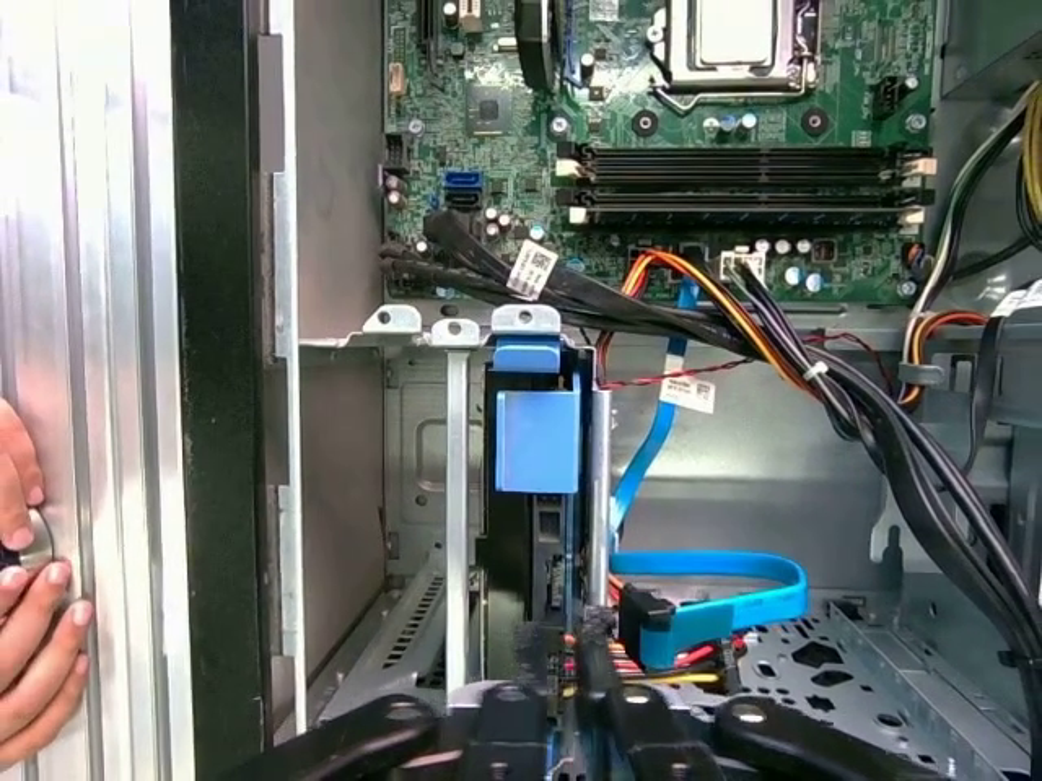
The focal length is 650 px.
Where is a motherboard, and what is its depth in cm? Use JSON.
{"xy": [652, 114], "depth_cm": 28.7}
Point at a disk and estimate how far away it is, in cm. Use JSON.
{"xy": [536, 490], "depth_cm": 16.6}
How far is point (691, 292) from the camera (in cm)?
26.0
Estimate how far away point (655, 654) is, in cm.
15.6
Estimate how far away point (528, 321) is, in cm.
16.2
